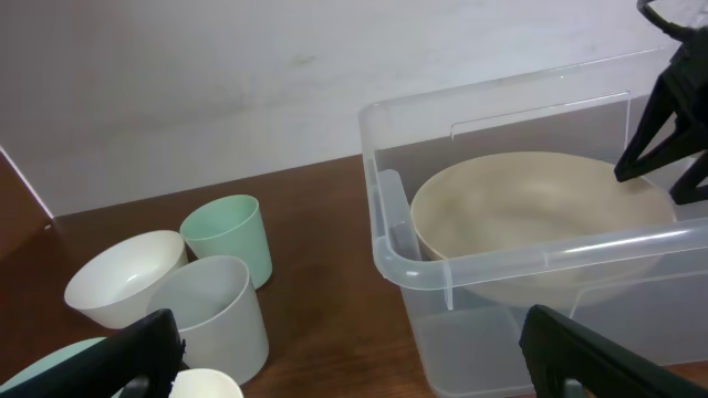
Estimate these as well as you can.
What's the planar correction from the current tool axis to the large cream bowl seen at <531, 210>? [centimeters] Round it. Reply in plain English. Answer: The sideways and vertical offset from the gripper's axis to the large cream bowl seen at <531, 210> is 18 cm right and 10 cm down.
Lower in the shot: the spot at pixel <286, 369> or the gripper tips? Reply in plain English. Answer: In the shot, the spot at pixel <286, 369> appears lower than the gripper tips.
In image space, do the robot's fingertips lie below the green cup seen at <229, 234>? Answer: Yes.
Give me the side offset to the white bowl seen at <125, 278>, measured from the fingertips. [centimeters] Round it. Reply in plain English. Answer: The TCP must translate sideways to align with the white bowl seen at <125, 278>, by 26 cm left.
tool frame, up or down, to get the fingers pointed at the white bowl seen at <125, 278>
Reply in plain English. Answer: In the gripper frame, the vertical direction toward the white bowl seen at <125, 278> is down.
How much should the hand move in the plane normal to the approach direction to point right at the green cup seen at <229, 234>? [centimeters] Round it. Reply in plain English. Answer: The sideways and vertical offset from the gripper's axis to the green cup seen at <229, 234> is 11 cm left and 10 cm down.
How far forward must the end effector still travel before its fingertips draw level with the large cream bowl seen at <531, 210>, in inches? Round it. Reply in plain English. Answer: Measured along the approach axis, the fingertips are short of the large cream bowl seen at <531, 210> by 10 in.
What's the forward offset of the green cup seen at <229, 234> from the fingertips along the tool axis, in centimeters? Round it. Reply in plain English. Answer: The approach depth from the fingertips to the green cup seen at <229, 234> is about 20 cm.
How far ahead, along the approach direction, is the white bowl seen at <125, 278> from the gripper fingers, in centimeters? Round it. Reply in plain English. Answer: Only counting the approach direction, the white bowl seen at <125, 278> is forward of the fingertip plane by 26 cm.
